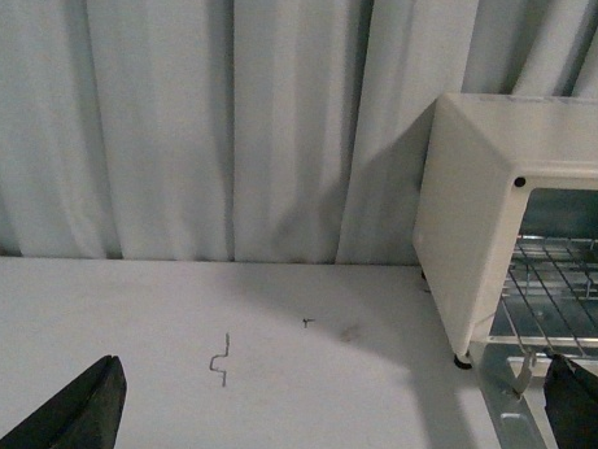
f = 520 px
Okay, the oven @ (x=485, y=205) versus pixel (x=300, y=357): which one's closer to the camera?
Closer: the oven @ (x=485, y=205)

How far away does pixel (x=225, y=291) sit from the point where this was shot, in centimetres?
55.0 centimetres from the camera.

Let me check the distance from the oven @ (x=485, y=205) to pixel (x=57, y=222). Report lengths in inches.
Straight line: 17.3 inches.

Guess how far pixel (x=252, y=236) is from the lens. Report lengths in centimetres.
I'd say 58.3 centimetres.

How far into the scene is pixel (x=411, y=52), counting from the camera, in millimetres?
It's 476 millimetres away.

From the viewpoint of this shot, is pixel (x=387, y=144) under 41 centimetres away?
no

